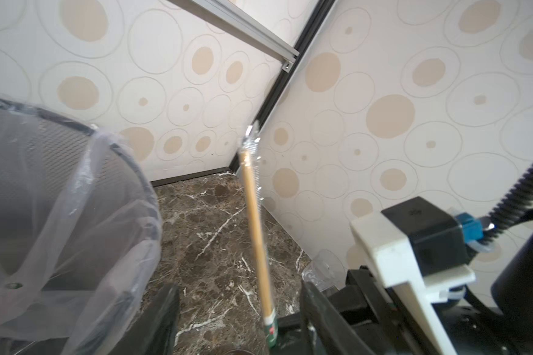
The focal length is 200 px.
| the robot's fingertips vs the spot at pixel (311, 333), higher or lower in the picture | higher |
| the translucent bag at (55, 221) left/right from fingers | 18 centimetres to the left |
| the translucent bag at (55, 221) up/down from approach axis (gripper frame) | 4 centimetres down |
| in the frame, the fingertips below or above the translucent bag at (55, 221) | below |
